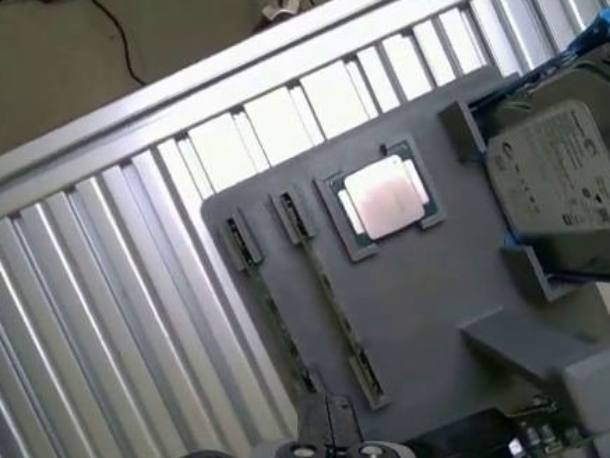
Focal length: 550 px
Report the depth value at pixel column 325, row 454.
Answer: about 4.3 inches
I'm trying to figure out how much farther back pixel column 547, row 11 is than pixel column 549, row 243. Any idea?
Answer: about 2.1 inches
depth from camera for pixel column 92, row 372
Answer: about 13.7 inches
